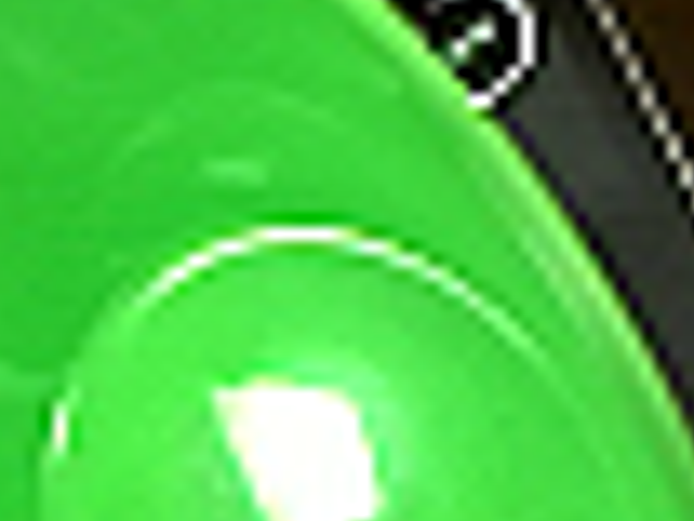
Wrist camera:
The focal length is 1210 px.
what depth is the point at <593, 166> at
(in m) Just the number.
0.509
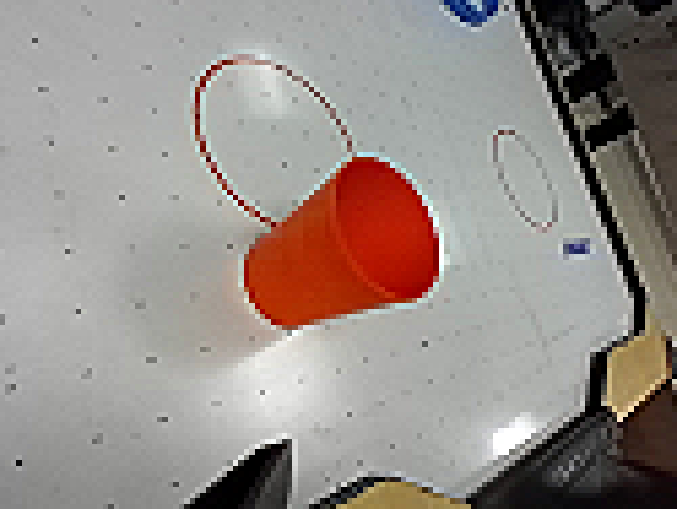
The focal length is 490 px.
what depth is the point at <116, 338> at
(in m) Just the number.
0.212
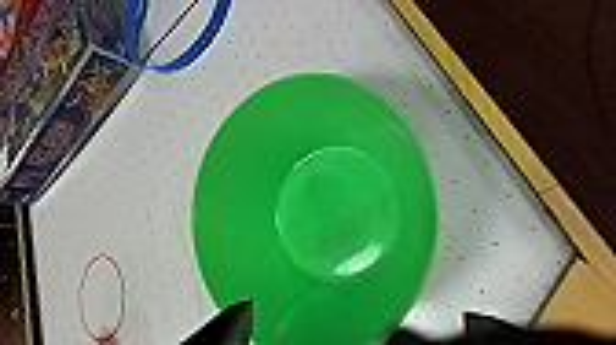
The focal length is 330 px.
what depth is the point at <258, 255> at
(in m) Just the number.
0.294
